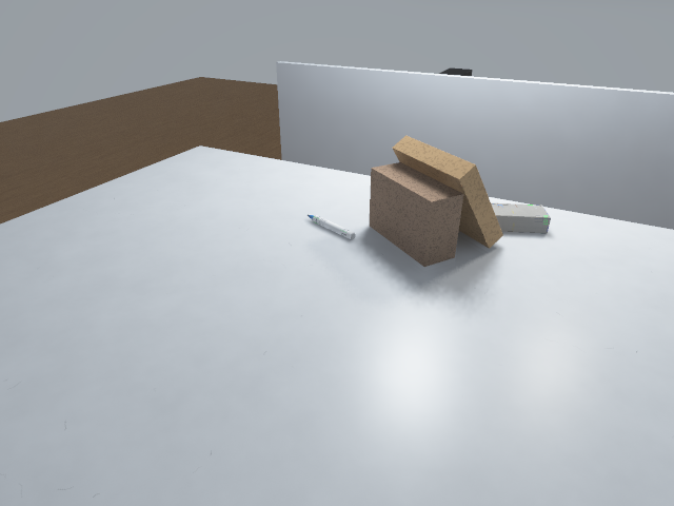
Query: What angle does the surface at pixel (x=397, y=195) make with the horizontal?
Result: 90°.
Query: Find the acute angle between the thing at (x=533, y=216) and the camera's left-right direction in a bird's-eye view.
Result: 6°.
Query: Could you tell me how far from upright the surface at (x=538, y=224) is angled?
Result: 0°.
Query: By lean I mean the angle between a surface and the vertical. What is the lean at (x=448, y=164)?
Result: 57°.
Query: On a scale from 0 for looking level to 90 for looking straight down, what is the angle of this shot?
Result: 30°.
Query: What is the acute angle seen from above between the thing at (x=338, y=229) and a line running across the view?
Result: 46°.
